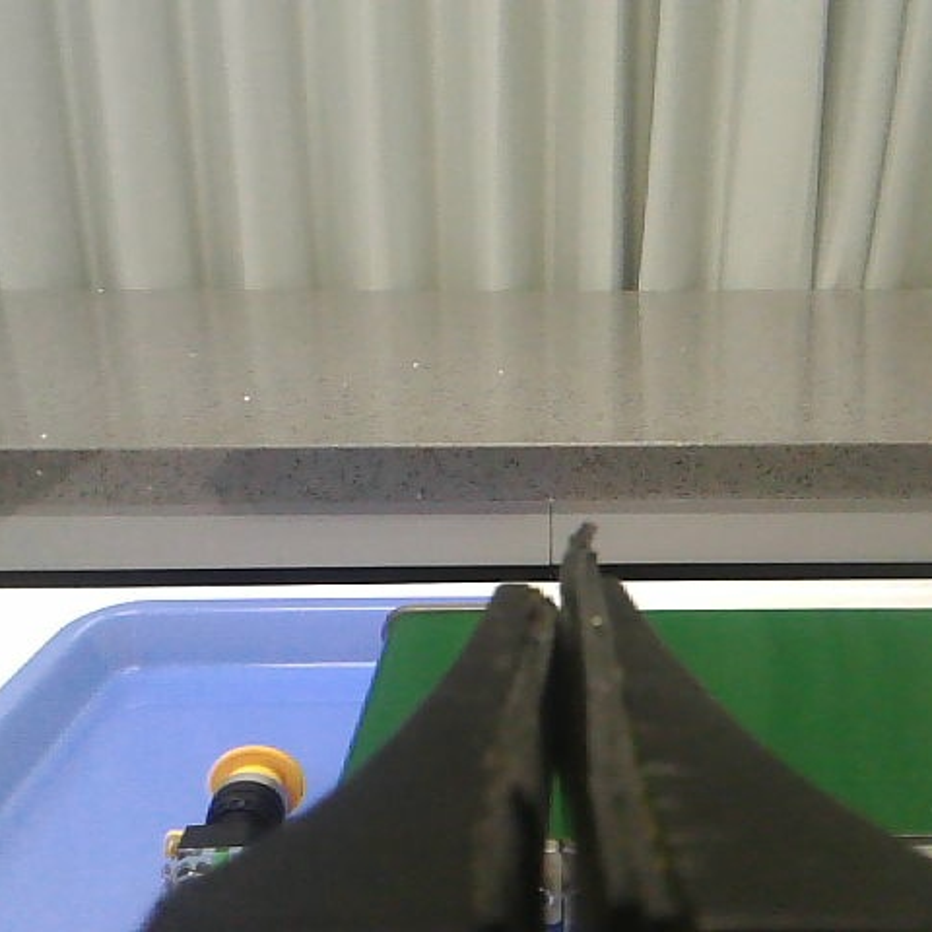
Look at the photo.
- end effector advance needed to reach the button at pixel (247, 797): 204 millimeters
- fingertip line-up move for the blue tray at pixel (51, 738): left by 229 millimeters / down by 219 millimeters
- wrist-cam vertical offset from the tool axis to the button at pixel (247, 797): down by 193 millimeters
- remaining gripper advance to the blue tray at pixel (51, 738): 274 millimeters
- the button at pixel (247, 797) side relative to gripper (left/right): left
